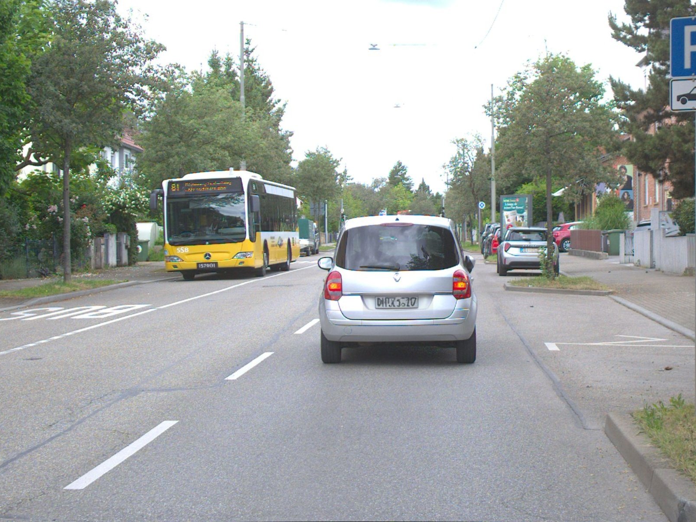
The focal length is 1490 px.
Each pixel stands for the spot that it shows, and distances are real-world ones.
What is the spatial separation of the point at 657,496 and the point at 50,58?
28.6 m

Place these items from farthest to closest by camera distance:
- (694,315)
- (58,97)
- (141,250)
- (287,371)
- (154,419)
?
1. (141,250)
2. (58,97)
3. (694,315)
4. (287,371)
5. (154,419)

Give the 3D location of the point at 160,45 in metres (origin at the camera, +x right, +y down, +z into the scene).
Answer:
(-4.46, -5.09, 35.49)

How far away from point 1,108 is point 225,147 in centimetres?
2142

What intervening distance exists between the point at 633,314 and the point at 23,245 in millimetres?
28452

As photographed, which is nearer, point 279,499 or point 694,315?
point 279,499

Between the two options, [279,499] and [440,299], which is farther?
[440,299]

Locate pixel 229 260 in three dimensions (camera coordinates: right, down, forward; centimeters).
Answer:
(-333, -2, 4200)

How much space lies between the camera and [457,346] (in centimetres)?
1545

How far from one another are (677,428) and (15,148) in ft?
77.6

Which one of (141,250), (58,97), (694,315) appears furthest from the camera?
(141,250)

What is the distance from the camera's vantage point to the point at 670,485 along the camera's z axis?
317 inches

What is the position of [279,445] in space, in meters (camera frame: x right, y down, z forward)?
(-0.46, 1.23, 10.03)

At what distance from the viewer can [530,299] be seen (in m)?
27.5

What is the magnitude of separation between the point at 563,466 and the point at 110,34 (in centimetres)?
2832

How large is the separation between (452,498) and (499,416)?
125 inches

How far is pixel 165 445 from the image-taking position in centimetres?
1016

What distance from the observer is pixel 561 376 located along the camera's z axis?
1409cm

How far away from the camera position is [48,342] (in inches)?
743

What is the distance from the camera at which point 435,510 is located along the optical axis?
793cm

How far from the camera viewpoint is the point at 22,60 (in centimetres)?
3100

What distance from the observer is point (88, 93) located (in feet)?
113

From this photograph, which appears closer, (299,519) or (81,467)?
(299,519)
